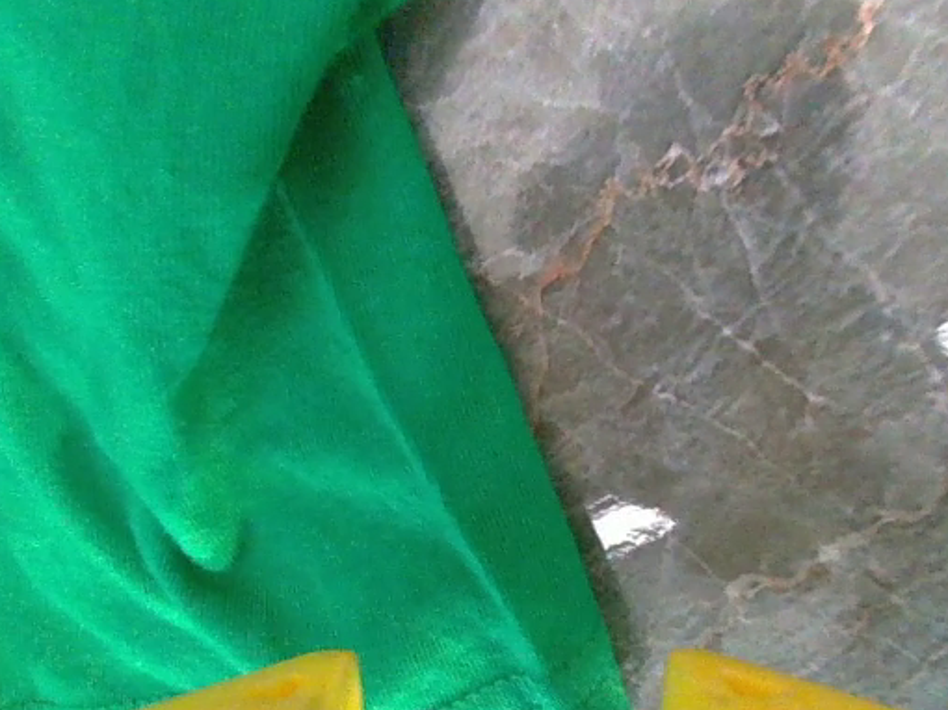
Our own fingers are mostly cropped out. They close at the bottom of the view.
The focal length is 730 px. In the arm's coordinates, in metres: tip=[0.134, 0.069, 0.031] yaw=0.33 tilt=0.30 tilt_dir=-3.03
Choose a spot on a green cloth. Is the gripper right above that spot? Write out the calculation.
Green cloth: at (216, 433)
Going straight down, the gripper lands at: (539, 610)
Error right in the image ≈ -0.048 m
Error up in the image ≈ 0.024 m
Image right, in the arm's axes = (cos(yaw), sin(yaw)) = (cos(0.33), sin(0.33)) = (0.946, 0.324)
Image up, in the arm's axes = (-sin(yaw), cos(yaw)) = (-0.324, 0.946)
Move = error right × image right + error up × image up = -0.048 × (0.946, 0.324) + 0.024 × (-0.324, 0.946) = (-0.053, 0.007) m
New position = tip + move = (0.134, 0.069) + (-0.053, 0.007) = (0.081, 0.076) m
Length of the move = √((-0.053)² + 0.007²) = 0.053 m
Lined up (within 0.02 m)? 0.053 ≥ 0.02, so no
